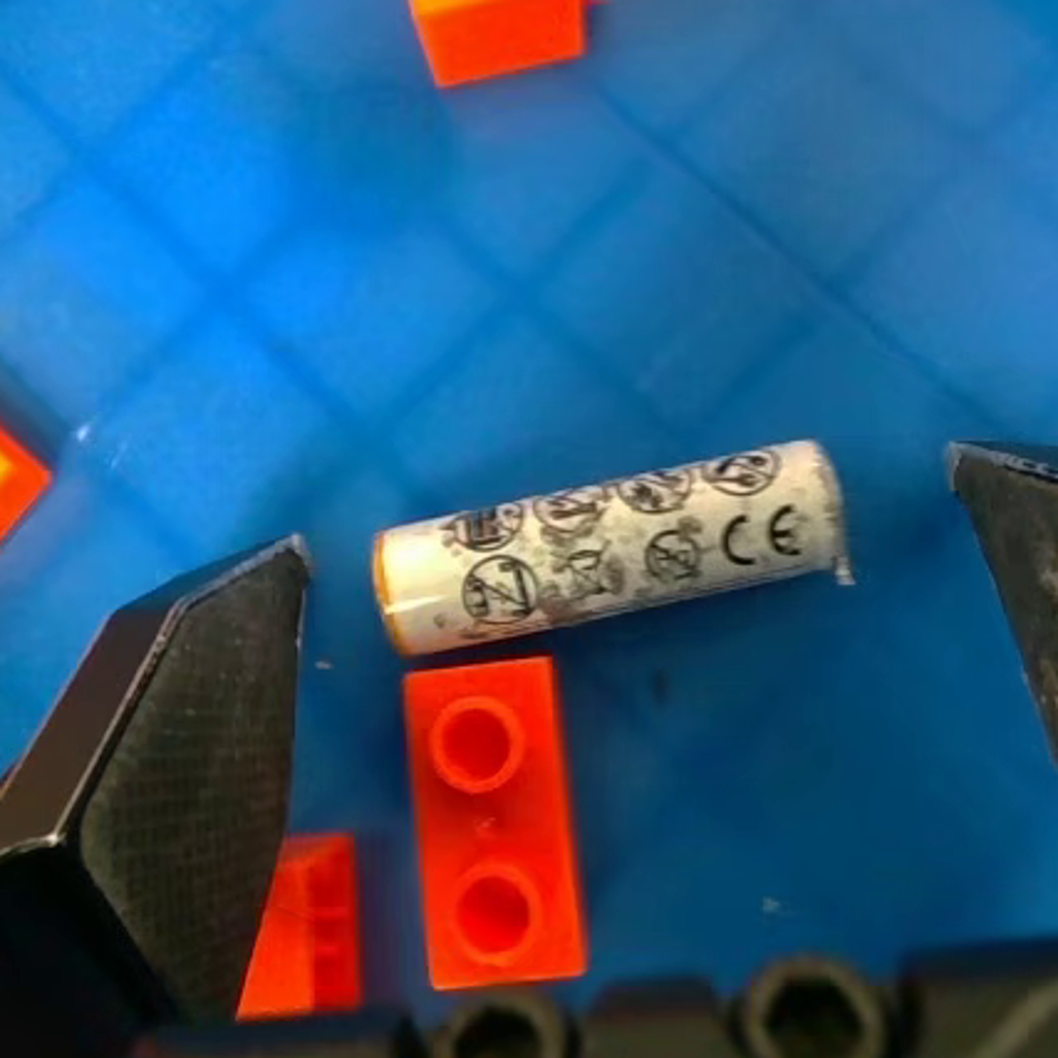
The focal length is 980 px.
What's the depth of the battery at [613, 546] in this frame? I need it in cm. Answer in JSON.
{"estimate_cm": 10.1}
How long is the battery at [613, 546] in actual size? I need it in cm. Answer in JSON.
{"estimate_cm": 4.9}
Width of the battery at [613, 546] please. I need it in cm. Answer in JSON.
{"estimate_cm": 1.4}
